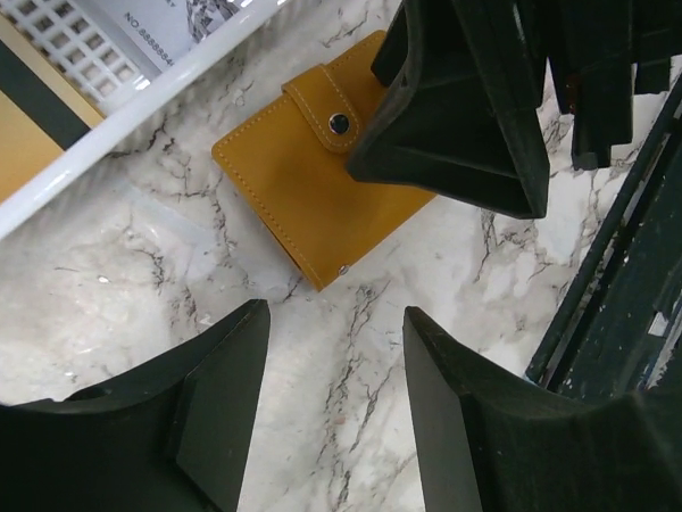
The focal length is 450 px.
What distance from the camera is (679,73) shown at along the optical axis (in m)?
0.288

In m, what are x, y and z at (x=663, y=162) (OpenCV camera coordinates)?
(0.214, -0.062, 0.288)

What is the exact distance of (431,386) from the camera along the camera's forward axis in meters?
0.091

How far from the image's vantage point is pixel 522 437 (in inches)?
1.76

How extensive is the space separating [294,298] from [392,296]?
2.03 inches

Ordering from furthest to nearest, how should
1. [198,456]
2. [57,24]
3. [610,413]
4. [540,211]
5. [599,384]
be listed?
[599,384] > [57,24] > [540,211] > [198,456] > [610,413]

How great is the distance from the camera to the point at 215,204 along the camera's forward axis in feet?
0.663

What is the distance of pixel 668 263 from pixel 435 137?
24.6cm

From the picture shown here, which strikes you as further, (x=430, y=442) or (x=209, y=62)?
(x=209, y=62)

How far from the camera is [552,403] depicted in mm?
72

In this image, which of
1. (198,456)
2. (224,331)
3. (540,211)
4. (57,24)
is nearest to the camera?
(198,456)

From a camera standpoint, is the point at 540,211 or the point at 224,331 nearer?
the point at 224,331

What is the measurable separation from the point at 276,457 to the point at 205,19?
199mm

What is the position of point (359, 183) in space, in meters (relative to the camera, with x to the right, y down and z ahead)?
(0.009, -0.033, 0.207)

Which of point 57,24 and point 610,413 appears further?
point 57,24

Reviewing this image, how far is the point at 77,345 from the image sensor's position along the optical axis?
0.187 m

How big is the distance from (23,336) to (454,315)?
0.660 ft

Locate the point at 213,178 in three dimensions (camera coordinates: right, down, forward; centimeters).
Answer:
(-5.7, -3.5, 20.1)

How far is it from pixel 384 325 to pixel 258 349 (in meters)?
0.110

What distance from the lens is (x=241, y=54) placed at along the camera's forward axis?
20.2 cm

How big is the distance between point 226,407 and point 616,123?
11.9cm

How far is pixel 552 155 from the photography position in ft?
0.849

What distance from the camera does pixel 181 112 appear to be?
0.196 m
